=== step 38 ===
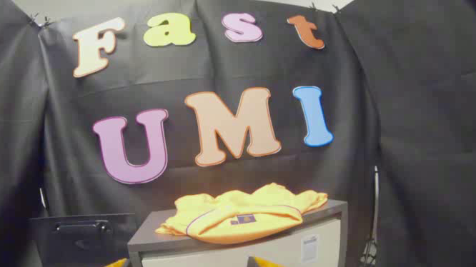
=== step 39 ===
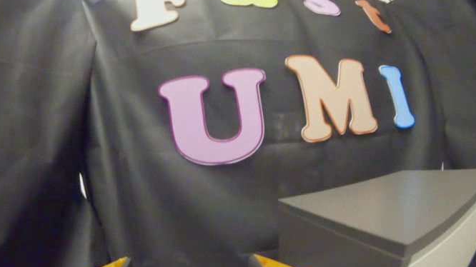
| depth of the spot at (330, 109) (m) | 0.583 |
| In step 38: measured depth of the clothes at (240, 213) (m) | 0.352 |
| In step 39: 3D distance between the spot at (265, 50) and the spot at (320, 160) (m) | 0.351 |
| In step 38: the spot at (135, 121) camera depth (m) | 0.808 |
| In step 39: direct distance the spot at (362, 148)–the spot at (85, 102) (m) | 0.745 |
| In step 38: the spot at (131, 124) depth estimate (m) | 0.804 |
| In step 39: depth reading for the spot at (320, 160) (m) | 0.563 |
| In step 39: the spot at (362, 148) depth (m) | 0.594 |
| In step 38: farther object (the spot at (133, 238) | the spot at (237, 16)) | spot at (237, 16) |
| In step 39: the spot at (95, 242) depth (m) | 0.401 |
